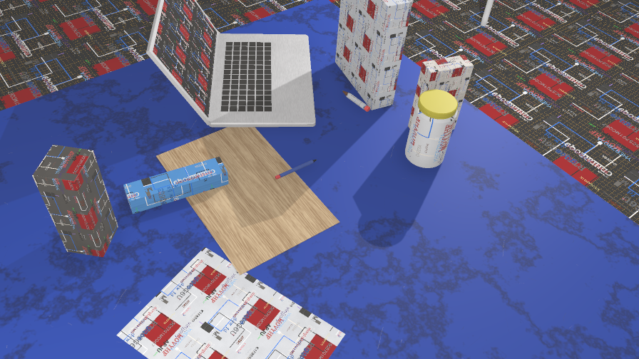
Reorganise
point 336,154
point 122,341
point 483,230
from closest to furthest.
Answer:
point 122,341
point 483,230
point 336,154

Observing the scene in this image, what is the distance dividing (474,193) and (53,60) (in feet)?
6.60

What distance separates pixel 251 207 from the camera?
1100mm

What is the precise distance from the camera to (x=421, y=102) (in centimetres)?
110.6

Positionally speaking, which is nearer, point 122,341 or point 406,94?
point 122,341

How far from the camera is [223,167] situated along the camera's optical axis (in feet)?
3.66

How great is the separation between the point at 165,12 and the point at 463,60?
62.8cm

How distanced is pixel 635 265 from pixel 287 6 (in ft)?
7.17

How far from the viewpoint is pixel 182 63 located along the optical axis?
120.7 cm

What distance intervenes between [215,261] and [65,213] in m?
0.26

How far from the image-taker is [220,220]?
107.5 cm

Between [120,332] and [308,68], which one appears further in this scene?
[308,68]

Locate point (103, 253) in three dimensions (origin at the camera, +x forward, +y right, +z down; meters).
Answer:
(1.006, -0.376, 0.129)

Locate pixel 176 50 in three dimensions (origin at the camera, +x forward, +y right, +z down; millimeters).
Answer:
(1201, -298, -268)

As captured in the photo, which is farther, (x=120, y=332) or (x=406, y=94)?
(x=406, y=94)

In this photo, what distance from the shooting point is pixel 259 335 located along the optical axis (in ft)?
3.03

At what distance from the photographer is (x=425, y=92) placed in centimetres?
112.7

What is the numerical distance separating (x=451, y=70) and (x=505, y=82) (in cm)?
150.1

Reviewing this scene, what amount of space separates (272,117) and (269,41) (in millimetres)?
286

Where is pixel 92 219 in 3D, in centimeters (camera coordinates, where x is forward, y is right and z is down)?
(94.2, -37.1, 6.6)

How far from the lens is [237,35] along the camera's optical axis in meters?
1.47

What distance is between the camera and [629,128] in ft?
7.74

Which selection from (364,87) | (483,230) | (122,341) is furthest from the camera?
(364,87)
